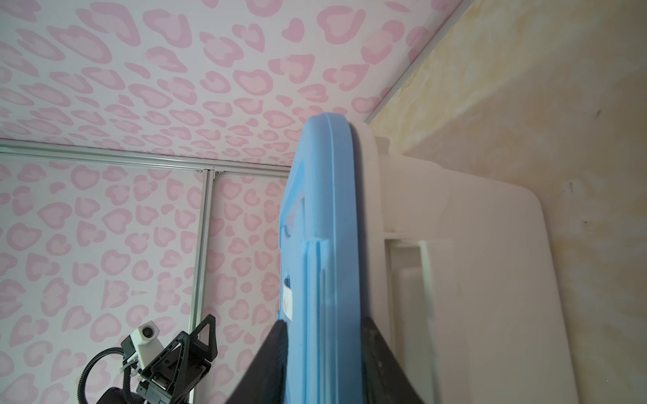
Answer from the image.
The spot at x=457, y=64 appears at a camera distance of two hundred sixty-nine millimetres.
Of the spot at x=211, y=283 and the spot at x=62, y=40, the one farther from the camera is the spot at x=211, y=283.
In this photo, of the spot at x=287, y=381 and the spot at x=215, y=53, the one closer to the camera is the spot at x=287, y=381.
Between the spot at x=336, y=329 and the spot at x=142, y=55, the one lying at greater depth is the spot at x=142, y=55.
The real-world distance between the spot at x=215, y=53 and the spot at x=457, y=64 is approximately three hundred sixty-two millimetres.
